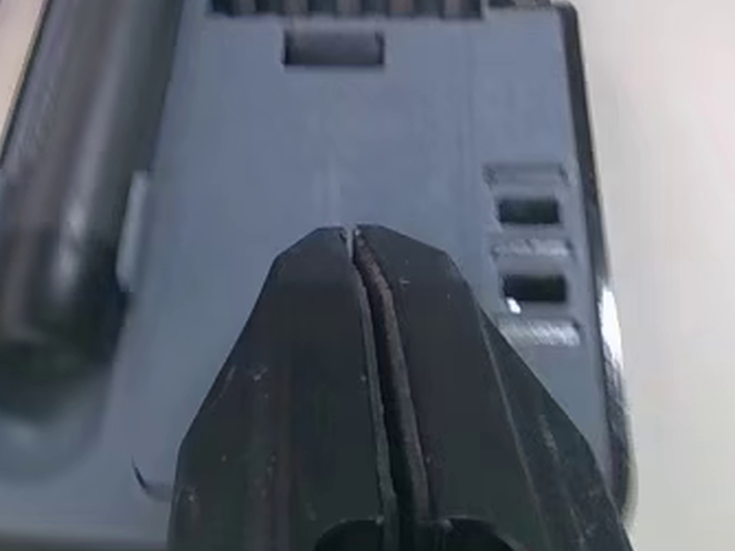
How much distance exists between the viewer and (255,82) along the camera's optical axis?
12.2cm

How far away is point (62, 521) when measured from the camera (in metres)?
0.096

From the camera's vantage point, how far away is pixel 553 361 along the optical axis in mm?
106

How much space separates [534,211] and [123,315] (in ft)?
0.175

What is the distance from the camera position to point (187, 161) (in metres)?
0.115

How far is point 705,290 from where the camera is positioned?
0.395 ft

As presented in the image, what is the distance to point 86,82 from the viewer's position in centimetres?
11.1

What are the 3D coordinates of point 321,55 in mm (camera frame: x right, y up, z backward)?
(-7, 32, -125)

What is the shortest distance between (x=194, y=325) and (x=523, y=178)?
46mm

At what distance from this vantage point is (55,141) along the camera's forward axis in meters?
0.106

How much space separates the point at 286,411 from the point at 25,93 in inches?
2.90

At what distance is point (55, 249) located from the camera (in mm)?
100

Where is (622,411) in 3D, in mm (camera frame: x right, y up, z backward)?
(29, -15, -105)

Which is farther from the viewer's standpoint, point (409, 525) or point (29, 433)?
point (29, 433)

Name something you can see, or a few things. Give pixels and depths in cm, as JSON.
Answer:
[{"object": "black driver handle", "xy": [108, 80], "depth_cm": 11.2}]

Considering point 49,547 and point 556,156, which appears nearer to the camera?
point 49,547

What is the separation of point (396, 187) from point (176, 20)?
0.042 m

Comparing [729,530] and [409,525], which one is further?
[729,530]
